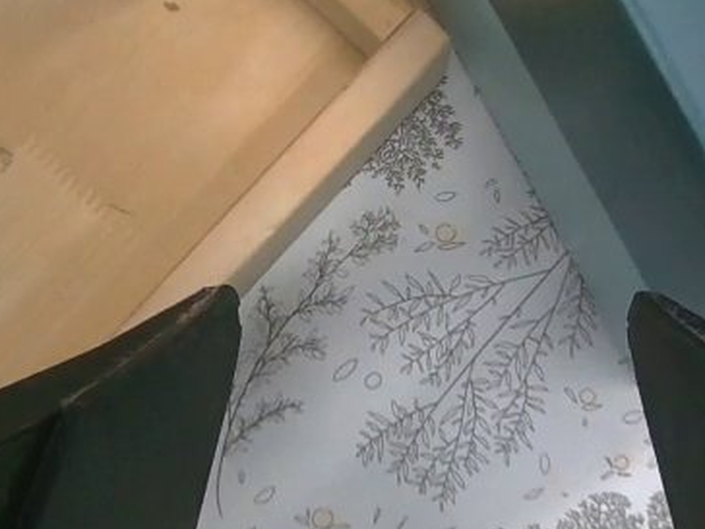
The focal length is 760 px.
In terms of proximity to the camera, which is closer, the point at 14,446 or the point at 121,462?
the point at 14,446

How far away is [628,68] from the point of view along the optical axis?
137 mm

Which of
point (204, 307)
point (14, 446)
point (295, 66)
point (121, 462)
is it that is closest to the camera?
point (14, 446)

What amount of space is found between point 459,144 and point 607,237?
0.086 m

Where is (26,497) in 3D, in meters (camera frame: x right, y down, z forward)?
(-0.032, 0.023, 0.081)

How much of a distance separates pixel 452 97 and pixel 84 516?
22.6 centimetres

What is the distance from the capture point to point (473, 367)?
28.9 centimetres

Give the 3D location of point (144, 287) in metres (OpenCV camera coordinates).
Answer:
(-0.076, 0.008, 0.291)

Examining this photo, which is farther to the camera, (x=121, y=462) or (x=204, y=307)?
(x=204, y=307)

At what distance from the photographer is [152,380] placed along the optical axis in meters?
0.112

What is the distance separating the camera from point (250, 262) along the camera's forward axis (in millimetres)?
250

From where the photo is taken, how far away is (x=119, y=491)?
0.103 meters

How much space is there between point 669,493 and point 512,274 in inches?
6.54

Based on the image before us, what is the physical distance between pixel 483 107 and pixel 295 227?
0.086 m

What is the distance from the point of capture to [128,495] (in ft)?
0.346

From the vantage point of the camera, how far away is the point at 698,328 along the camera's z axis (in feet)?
0.376

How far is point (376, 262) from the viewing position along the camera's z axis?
0.953 feet

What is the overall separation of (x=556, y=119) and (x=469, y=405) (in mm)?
129

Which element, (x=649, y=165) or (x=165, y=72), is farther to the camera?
(x=165, y=72)

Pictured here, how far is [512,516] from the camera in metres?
0.289

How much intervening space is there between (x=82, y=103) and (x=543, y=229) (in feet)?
0.588

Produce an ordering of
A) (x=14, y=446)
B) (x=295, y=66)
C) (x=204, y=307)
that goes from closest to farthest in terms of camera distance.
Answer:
(x=14, y=446)
(x=204, y=307)
(x=295, y=66)

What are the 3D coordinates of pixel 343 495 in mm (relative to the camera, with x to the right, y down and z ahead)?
(-3, 86, 294)
